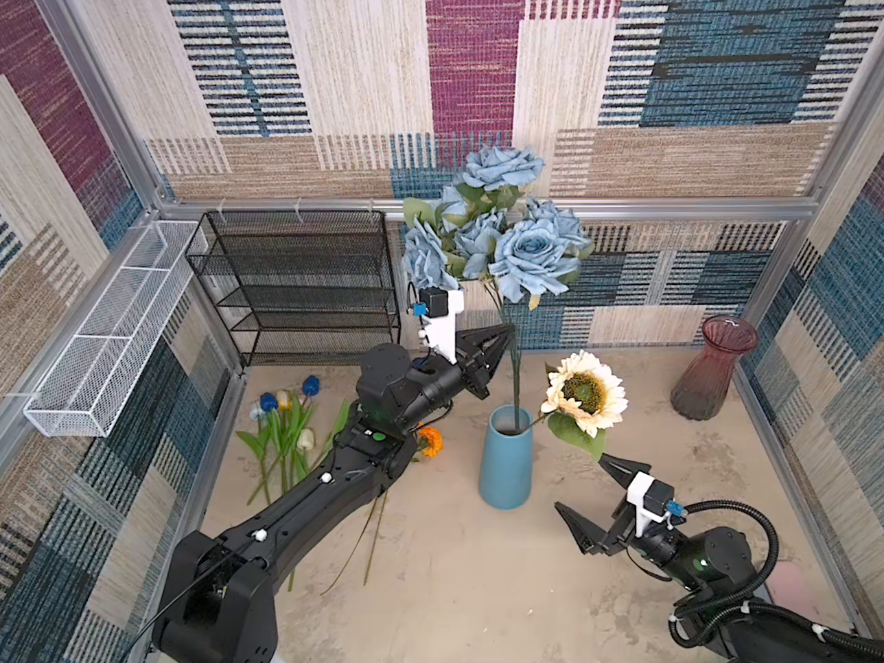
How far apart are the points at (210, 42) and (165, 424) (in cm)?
63.9
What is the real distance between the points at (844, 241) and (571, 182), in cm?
49.2
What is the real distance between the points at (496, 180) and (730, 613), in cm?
57.4
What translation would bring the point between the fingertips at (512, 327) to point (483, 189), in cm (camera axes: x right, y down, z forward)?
-4.2, -14.5, -10.4
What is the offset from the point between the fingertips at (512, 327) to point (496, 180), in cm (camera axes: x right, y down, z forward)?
-2.8, -14.8, -12.3
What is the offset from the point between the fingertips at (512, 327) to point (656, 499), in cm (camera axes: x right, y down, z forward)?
16.2, 21.8, -9.4
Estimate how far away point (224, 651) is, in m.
0.440
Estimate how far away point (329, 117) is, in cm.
85.1
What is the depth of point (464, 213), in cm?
62.7
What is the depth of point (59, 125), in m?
0.741
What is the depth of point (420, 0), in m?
0.730
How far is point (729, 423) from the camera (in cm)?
111.0
